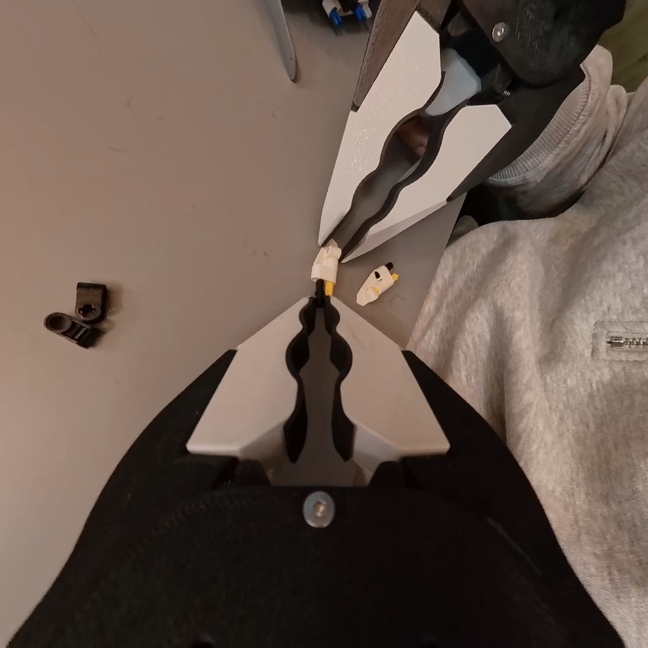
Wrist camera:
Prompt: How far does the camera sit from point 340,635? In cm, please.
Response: 3.7 centimetres.

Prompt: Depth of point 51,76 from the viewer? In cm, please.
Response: 11.0 centimetres.

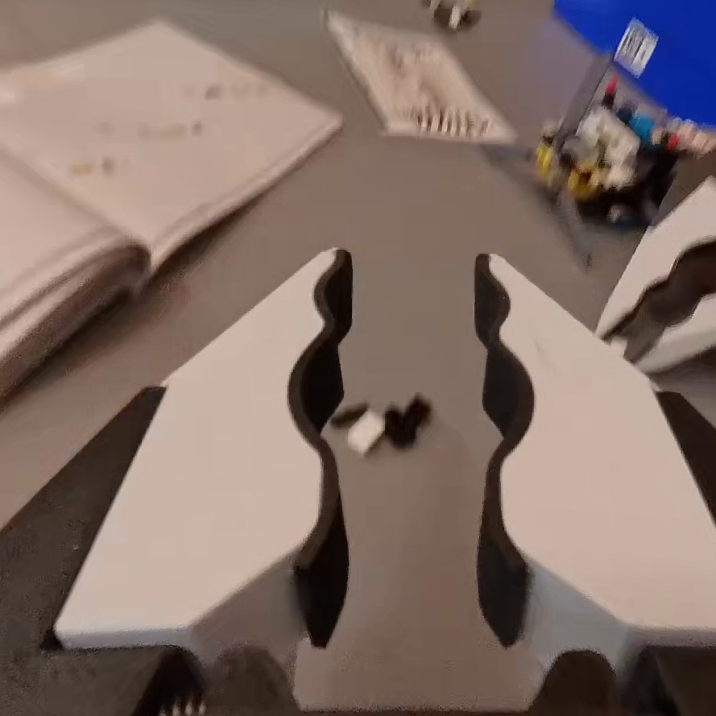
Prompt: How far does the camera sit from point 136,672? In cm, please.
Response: 6.4 centimetres.

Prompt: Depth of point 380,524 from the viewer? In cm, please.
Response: 22.5 centimetres.

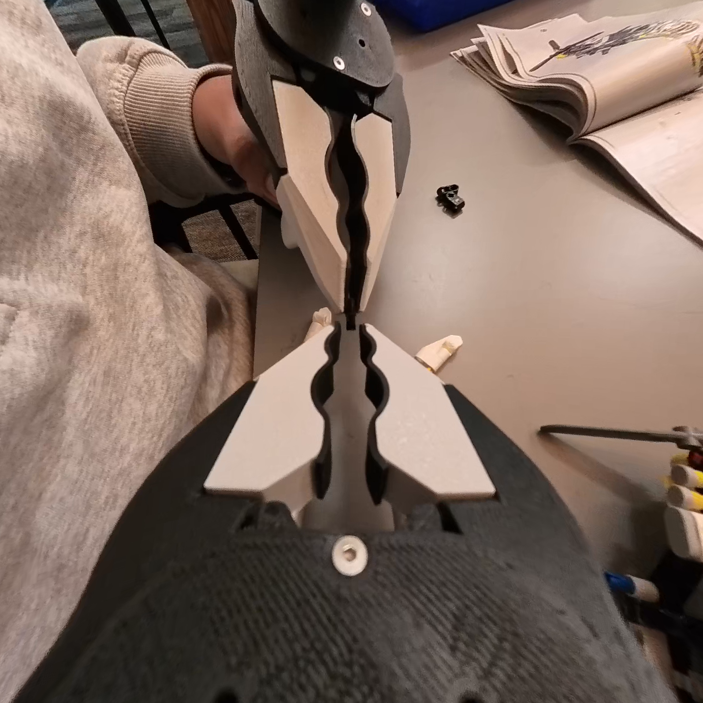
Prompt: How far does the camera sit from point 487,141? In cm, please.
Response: 25.7 centimetres.

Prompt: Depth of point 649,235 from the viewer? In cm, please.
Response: 20.1 centimetres.

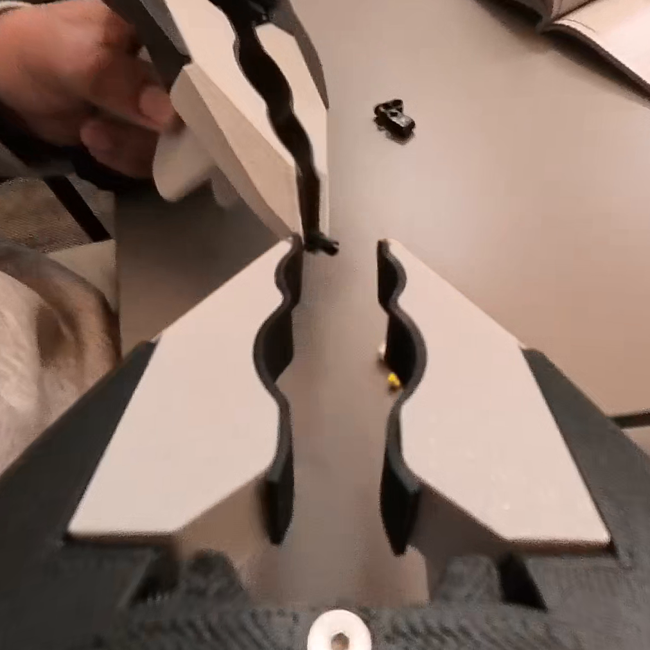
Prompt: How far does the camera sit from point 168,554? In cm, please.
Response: 6.6 centimetres.

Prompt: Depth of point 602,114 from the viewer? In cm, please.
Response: 25.6 centimetres.

